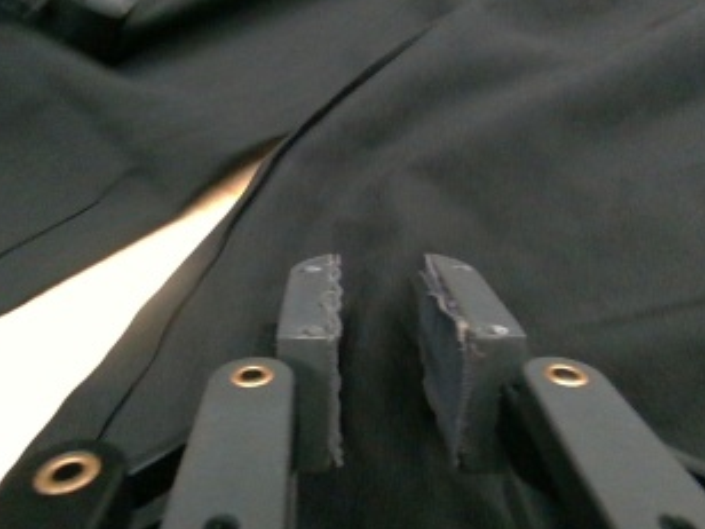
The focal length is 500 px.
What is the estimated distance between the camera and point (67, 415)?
0.10 meters

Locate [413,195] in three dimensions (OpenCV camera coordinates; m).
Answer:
(0.018, -0.020, 0.145)

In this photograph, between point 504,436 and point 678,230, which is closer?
point 504,436

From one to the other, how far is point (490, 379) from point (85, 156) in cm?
15.9

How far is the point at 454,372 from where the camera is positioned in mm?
77

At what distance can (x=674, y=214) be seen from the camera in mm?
144

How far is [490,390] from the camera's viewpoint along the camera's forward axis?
0.238 ft

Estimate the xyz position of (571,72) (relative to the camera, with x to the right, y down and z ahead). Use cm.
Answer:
(7.5, -6.6, 17.3)

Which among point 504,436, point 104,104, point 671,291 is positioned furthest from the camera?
point 104,104

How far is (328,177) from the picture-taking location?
0.16 m

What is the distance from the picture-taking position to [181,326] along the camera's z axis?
11.6 cm

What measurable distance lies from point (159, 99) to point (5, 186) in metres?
0.06

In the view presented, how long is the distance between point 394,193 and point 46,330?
104mm

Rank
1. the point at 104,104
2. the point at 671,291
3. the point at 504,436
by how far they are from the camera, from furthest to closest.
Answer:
the point at 104,104, the point at 671,291, the point at 504,436

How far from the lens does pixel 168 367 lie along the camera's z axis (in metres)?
0.11

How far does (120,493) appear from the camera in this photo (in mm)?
53

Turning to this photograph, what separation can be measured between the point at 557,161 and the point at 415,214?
1.90 inches

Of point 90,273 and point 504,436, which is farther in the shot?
point 90,273

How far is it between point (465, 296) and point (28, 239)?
0.14m

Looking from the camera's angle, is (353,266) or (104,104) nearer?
(353,266)

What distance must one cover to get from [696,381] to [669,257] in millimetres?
41

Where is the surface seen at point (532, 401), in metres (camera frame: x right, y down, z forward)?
(0.023, 0.018, 0.065)

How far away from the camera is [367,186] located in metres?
0.15
